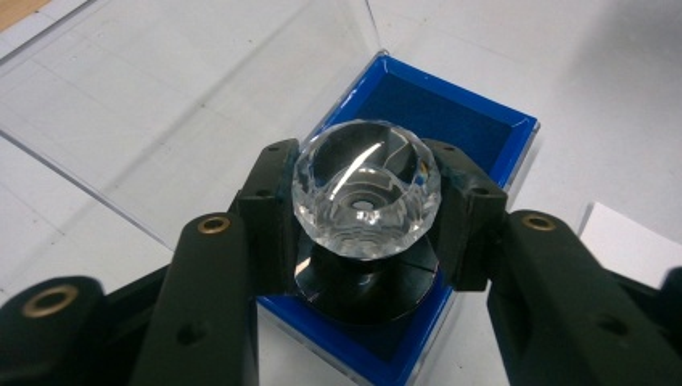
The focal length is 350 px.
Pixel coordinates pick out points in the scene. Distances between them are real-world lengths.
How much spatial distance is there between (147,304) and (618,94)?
23.1 cm

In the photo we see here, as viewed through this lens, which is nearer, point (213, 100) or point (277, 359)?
point (277, 359)

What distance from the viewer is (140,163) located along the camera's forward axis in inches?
6.87

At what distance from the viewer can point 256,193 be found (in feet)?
0.264

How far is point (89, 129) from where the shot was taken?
185 millimetres

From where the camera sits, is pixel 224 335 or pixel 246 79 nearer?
pixel 224 335

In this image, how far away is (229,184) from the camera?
0.167 meters

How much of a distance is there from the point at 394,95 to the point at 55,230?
0.171m

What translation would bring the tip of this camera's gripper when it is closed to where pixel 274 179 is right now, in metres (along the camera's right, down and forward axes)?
(-0.021, 0.001, -0.022)

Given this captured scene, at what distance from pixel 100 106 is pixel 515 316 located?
221 millimetres

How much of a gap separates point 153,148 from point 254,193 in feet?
0.415

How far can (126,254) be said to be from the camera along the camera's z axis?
15.3 cm

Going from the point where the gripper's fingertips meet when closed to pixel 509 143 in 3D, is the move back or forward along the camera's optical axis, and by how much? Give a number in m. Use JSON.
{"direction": "forward", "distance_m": 0.047}

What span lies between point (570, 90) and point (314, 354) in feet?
0.606

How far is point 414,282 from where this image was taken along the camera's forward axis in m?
0.108

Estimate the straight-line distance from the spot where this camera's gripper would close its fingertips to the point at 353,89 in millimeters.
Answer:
76

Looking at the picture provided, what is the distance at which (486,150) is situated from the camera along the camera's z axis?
0.154 metres

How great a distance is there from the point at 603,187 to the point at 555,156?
0.024 meters

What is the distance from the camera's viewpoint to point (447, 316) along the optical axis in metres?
0.137

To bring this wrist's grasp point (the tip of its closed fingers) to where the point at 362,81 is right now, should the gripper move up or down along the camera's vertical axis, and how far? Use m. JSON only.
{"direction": "up", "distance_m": 0.050}

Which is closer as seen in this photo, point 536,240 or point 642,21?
point 536,240

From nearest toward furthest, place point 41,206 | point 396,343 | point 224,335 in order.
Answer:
point 224,335, point 396,343, point 41,206

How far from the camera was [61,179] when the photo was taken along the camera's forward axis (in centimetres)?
17.2

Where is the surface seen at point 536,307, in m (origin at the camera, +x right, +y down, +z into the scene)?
(0.034, 0.020, 0.060)

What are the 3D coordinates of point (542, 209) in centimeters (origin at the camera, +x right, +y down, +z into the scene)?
(9.0, 0.7, 15.6)

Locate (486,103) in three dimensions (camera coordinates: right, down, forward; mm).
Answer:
(68, -42, 164)

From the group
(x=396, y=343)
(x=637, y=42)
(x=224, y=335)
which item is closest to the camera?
(x=224, y=335)
